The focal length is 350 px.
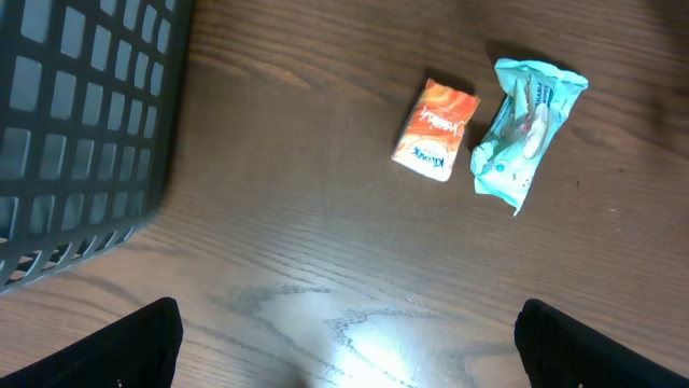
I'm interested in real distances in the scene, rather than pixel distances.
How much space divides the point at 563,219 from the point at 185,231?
0.35m

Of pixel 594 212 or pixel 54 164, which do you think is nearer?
pixel 54 164

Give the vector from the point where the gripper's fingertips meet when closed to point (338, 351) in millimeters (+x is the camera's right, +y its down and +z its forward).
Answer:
(-7, 115, 235)

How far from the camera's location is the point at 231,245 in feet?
1.11

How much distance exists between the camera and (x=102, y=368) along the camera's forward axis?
0.218ft

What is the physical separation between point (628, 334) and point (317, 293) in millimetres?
279

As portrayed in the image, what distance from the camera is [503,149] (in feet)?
0.90

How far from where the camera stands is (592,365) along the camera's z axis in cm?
6.7

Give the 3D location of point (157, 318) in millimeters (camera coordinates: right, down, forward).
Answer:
(-46, 30, 84)

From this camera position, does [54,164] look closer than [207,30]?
Yes

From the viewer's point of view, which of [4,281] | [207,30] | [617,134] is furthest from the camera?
[207,30]

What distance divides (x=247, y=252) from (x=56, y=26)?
22.0 cm

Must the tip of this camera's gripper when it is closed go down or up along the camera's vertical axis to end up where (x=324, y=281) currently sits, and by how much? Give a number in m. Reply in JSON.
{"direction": "down", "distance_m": 0.049}

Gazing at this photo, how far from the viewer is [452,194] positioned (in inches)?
12.52

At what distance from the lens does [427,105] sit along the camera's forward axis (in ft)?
0.94

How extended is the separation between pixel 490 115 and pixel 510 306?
0.17 m

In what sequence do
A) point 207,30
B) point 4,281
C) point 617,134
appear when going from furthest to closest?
point 207,30 > point 617,134 > point 4,281

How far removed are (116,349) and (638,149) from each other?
38.7cm

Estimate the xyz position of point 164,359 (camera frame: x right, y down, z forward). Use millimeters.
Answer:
(-46, 42, 87)

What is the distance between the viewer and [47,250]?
205 mm

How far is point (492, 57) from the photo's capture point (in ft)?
1.03

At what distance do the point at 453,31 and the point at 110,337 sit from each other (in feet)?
1.10

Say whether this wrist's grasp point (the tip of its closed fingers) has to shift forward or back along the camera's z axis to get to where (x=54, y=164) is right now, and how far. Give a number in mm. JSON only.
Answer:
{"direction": "forward", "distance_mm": 101}

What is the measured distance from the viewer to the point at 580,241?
1.010 ft

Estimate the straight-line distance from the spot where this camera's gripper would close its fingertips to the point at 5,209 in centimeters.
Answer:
18.7

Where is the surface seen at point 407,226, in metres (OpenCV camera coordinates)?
(0.055, 0.030, 0.323)

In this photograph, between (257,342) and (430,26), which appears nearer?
(430,26)
